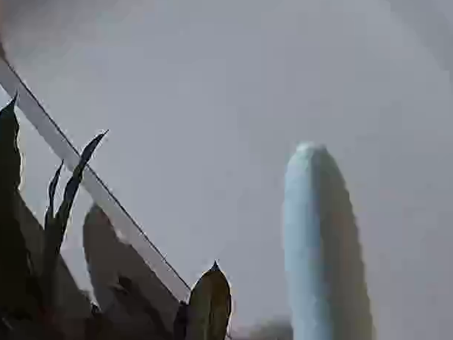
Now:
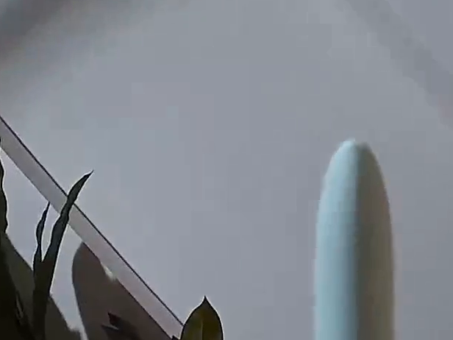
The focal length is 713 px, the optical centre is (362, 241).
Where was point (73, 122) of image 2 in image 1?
[89, 84]
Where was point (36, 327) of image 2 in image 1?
[45, 286]
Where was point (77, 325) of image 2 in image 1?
[86, 286]
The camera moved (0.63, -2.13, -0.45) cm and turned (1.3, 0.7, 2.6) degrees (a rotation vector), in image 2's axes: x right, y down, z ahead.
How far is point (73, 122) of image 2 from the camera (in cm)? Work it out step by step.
Same point in image 1: (89, 84)
Lens distortion: small
With the camera's turn undone = (89, 84) rotated by (-1.3, -0.7, -2.6) degrees = (74, 113)
Parallax in y = 113 - 122 = -9 px, too small to triangulate
Depth by eye ≈ 164.2 cm
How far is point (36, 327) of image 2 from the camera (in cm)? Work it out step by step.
Same point in image 1: (45, 286)
Lens distortion: too large to triangulate
Depth by eye ≈ 128.7 cm
